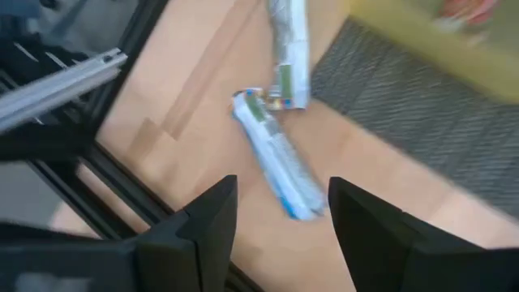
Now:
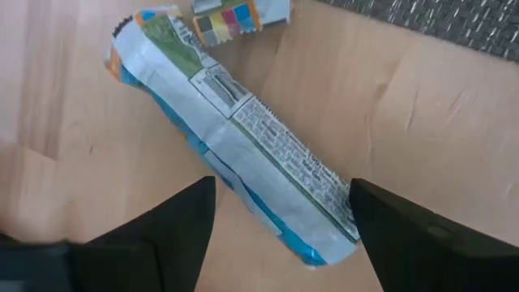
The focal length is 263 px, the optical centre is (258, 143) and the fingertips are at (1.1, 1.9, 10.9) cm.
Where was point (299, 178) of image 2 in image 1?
[294, 175]
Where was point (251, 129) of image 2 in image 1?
[279, 149]
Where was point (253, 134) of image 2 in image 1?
[279, 151]
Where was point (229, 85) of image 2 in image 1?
[276, 128]
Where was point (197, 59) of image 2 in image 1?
[266, 115]
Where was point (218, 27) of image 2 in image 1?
[276, 103]
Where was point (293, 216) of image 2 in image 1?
[287, 190]
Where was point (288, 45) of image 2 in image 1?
[304, 118]
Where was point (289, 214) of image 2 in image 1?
[286, 189]
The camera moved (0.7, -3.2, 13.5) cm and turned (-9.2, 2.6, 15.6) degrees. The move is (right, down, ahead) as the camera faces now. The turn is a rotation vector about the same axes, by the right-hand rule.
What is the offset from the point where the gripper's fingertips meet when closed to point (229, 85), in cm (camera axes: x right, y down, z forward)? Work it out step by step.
In image 1: (276, 128)
Lens distortion: small
Corrected for the turn = (276, 128) rotated by (9.2, -2.6, -15.6) degrees = (254, 83)
Disparity in x = 254 − 229 = 25 px
Pixels from centre = 254 − 258 = -4 px
Depth = (focal length × move right − pixels from centre × move ahead) / disparity = (263 × 0.7 − (-4) × 13.5) / 25 = (184.1 − (-54)) / 25 = 238.1 / 25 = 9.5 cm
Right of the camera = (x − centre x) × depth / focal length = (229 − 258) × 9.5 / 263 = -1.0 cm
Down from the camera = (y − centre y) × depth / focal length = (85 − 143) × 9.5 / 263 = -2.1 cm
Offset = (right, down, depth) − fingertips = (-1.0, -2.1, 9.5) − (1.1, 1.9, 10.9) = (-2.1, -4.0, -1.4) cm
Between the fingers? no
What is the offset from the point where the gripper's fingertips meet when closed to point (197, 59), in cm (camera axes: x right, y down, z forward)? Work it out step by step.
In image 1: (266, 115)
Lens distortion: small
Corrected for the turn = (266, 115) rotated by (9.2, -2.6, -15.6) degrees = (240, 72)
Disparity in x = 240 − 197 = 43 px
Pixels from centre = 240 − 258 = -18 px
Depth = (focal length × move right − pixels from centre × move ahead) / disparity = (263 × 0.7 − (-18) × 13.5) / 43 = (184.1 − (-243)) / 43 = 427.1 / 43 = 9.9 cm
Right of the camera = (x − centre x) × depth / focal length = (197 − 258) × 9.9 / 263 = -2.3 cm
Down from the camera = (y − centre y) × depth / focal length = (59 − 143) × 9.9 / 263 = -3.2 cm
Offset = (right, down, depth) − fingertips = (-2.3, -3.2, 9.9) − (1.1, 1.9, 10.9) = (-3.4, -5.1, -1.0) cm
Between the fingers? no
